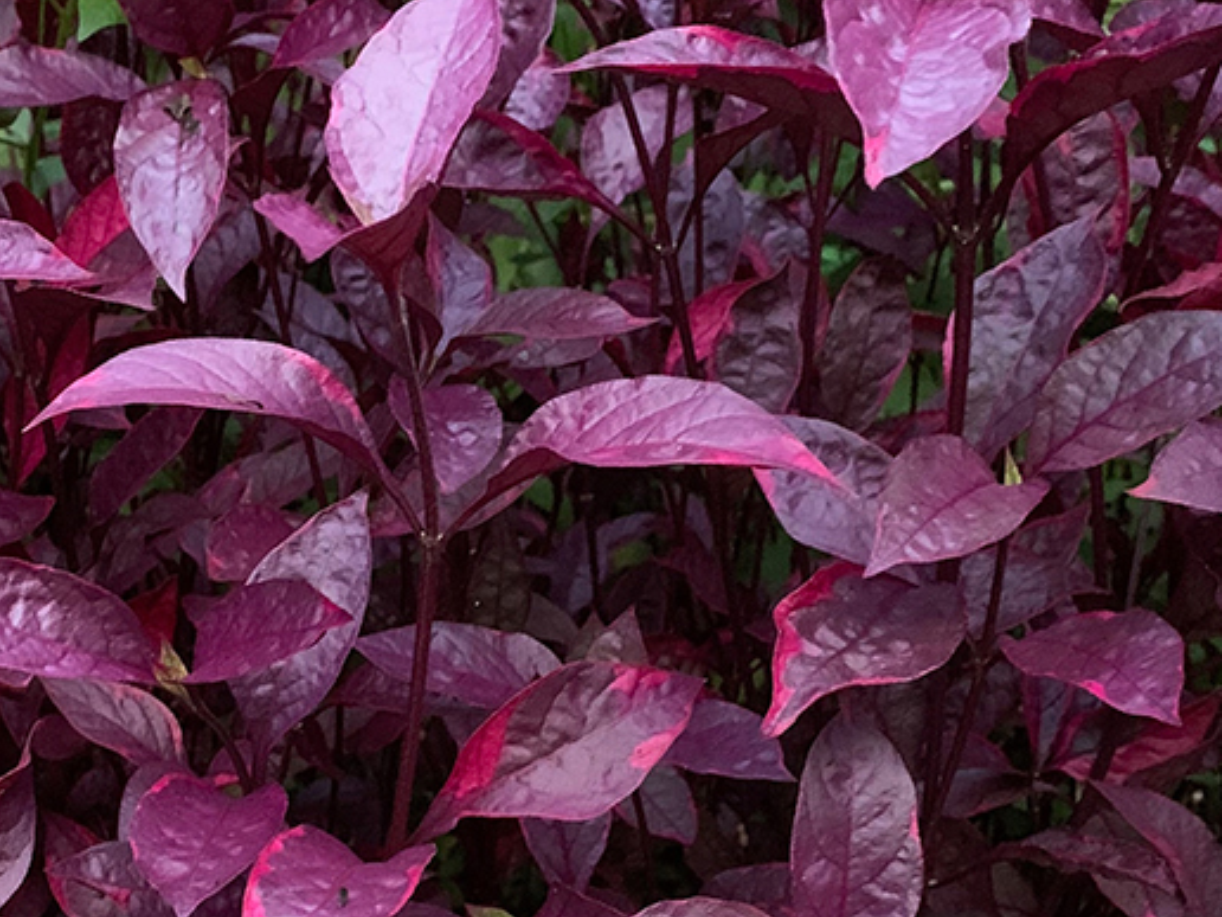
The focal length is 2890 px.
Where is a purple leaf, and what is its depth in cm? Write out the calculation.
Pixel: (228, 387)
Opposite edges: (76, 380), (358, 408)
Apparent span = sqrt((358 - 76)^2 + (408 - 380)^2) = 283 px
Physical span: about 7.3 cm
Distance from the camera = focal length * physical span / apparent span = 2890 * 7.3 / 283 = 74.5 cm
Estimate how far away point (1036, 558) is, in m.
0.836
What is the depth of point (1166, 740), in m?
0.903
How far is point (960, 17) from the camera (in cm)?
71.9
